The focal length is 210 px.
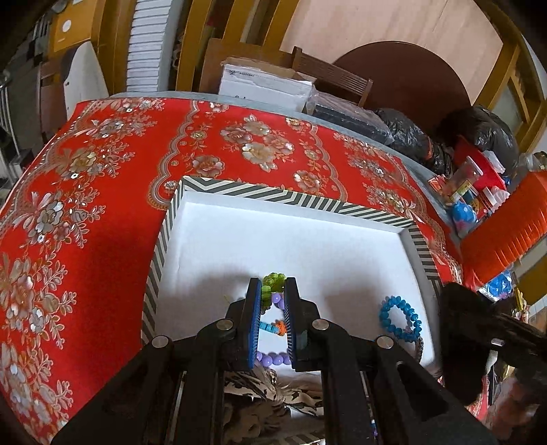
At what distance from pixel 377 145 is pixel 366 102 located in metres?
0.56

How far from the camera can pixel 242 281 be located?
183mm

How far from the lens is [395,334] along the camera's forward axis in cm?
18.3

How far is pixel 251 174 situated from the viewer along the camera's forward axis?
278mm

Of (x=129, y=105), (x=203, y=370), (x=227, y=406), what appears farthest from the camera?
(x=129, y=105)

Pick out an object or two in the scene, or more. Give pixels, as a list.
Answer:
- green bead strand (272,281)

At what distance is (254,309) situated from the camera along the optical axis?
9.3 cm

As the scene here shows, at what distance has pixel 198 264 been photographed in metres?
0.18

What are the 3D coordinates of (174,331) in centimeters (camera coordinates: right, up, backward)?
(-7.8, -8.0, -13.8)

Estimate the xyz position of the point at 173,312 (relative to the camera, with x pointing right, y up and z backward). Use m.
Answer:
(-0.081, -0.066, -0.147)

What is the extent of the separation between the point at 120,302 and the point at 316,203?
0.22m

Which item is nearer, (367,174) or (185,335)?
(185,335)

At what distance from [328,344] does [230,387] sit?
0.244ft

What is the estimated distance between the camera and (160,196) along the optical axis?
21.2cm

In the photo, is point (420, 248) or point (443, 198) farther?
point (443, 198)

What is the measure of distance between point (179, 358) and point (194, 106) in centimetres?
43.0

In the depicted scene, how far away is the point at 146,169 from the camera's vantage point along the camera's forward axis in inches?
9.01

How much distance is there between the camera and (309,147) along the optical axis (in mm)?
379
